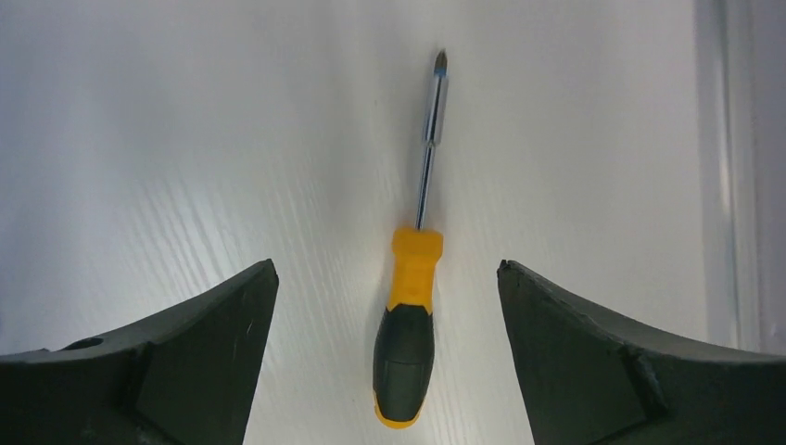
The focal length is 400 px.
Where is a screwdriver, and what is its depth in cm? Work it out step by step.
Pixel: (405, 336)
Opposite edges: (393, 236), (442, 242)
Size in the image = sqrt((442 - 393)^2 + (242 - 236)^2) = 49 px
Physical size ≈ 2.5 cm
Distance from the camera = focal length * physical size / size in the image = 400 * 2.5 / 49 = 20.4 cm
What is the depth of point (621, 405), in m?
0.070
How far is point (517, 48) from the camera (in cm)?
21.0
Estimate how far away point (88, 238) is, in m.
0.198
